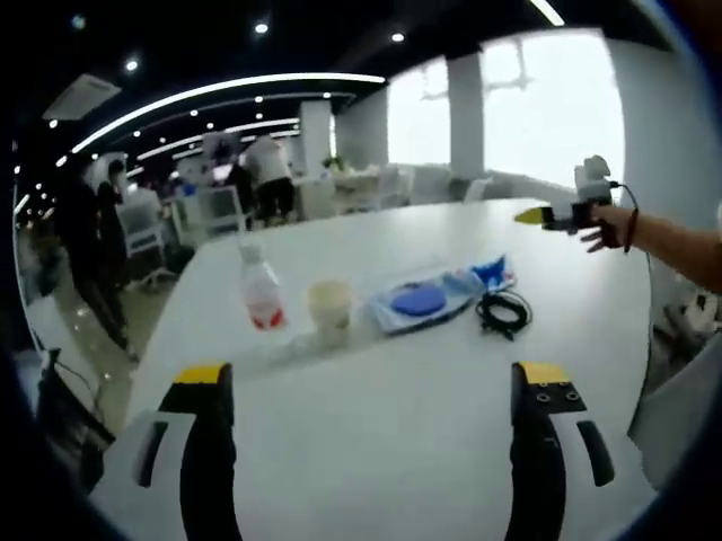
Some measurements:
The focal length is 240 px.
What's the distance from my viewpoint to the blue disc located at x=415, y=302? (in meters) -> 0.433 m
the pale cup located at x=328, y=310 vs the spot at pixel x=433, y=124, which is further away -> the spot at pixel x=433, y=124
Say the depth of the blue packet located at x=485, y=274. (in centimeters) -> 48.2 cm
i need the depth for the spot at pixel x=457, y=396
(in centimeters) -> 25.5 cm
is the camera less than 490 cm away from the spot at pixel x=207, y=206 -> yes
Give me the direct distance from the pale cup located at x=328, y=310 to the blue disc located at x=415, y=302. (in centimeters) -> 18.0 cm
